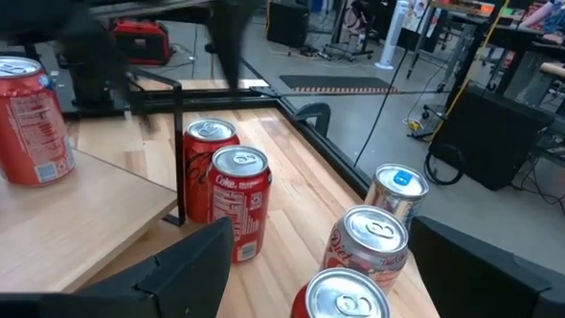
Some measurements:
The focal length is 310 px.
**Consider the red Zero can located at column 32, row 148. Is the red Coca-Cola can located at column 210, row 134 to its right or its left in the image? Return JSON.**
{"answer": "right"}

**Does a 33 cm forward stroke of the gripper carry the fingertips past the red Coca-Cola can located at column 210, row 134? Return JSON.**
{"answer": true}

